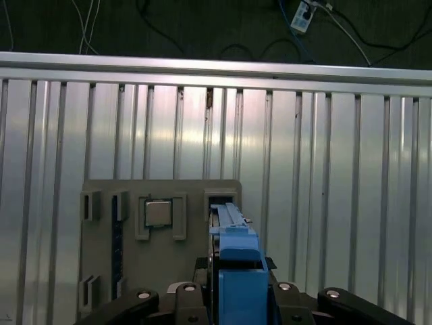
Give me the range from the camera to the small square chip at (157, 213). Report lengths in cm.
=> From where the picture was taken, the small square chip at (157, 213) is about 34.0 centimeters away.
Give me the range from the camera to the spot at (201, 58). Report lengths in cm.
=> From where the picture was taken, the spot at (201, 58) is about 122.0 centimeters away.
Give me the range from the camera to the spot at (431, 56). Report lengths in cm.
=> From where the picture was taken, the spot at (431, 56) is about 122.5 centimeters away.
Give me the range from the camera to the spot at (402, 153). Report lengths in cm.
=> From where the picture was taken, the spot at (402, 153) is about 35.9 centimeters away.
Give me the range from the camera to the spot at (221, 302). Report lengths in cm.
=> From where the picture was taken, the spot at (221, 302) is about 11.4 centimeters away.
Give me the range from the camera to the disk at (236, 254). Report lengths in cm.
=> From where the picture was taken, the disk at (236, 254) is about 12.0 centimeters away.
